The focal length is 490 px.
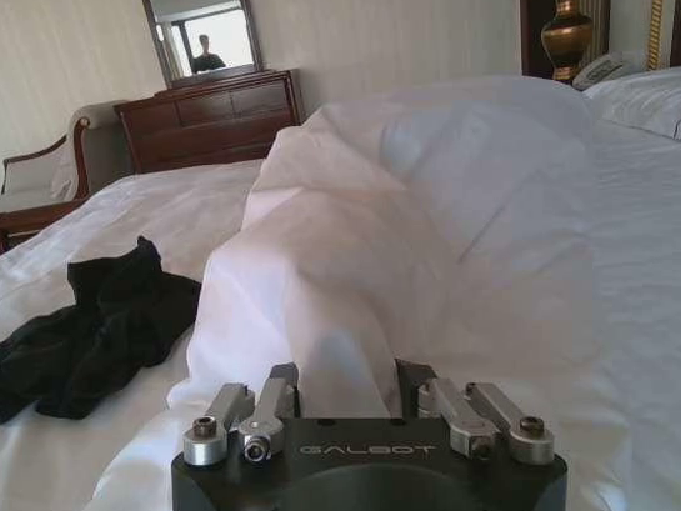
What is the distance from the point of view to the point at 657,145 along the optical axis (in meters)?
1.18

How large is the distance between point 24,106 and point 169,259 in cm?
351.0

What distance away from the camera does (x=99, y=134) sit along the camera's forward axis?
3.05m

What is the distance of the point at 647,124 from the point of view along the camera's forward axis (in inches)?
51.76

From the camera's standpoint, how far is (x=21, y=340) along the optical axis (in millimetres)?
600

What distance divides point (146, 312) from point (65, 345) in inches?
3.99

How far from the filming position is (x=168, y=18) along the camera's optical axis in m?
3.28

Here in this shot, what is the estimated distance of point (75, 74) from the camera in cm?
344.9

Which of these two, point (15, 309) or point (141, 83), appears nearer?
point (15, 309)

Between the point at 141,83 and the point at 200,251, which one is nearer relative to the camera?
the point at 200,251

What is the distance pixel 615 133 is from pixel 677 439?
1185 millimetres

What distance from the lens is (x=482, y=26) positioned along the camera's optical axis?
10.951 feet

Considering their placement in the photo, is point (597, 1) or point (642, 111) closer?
point (642, 111)

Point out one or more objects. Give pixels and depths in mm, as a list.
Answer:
- clothes [89,327]: 607 mm

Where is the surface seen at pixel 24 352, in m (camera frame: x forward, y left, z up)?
(0.542, 0.360, -0.111)

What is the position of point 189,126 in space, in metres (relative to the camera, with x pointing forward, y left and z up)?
(3.112, 0.969, 0.823)

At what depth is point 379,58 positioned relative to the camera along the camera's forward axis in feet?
11.21

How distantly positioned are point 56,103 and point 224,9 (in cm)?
142.6
